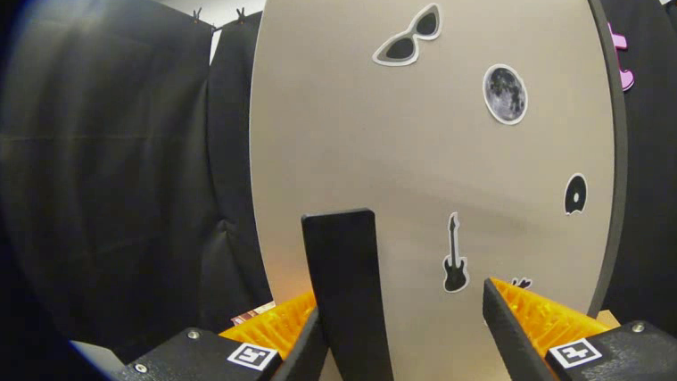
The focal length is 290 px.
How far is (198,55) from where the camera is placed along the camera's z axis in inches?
39.64

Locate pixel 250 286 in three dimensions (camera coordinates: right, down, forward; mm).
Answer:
(-373, 436, 1080)

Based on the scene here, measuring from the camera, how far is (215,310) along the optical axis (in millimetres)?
961

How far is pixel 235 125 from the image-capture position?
3.423 ft

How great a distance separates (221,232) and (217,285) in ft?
0.758

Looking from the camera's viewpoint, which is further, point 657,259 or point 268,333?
point 657,259

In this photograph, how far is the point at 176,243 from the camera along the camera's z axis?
36.29 inches

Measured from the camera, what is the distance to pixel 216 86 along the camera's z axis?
1.042 m

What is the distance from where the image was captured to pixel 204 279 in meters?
0.969

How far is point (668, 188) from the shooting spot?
43.8cm

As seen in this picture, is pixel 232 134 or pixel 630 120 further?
pixel 232 134

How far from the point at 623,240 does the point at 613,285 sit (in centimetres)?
18.1

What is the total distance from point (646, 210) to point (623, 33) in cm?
65.9

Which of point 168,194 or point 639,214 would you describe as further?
point 168,194

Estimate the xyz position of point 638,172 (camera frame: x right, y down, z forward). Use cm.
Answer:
(83.1, -3.3, 49.9)

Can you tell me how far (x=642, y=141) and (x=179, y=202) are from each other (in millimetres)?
1523

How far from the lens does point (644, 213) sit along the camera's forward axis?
49.7 centimetres

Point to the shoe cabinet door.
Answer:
[375,144]
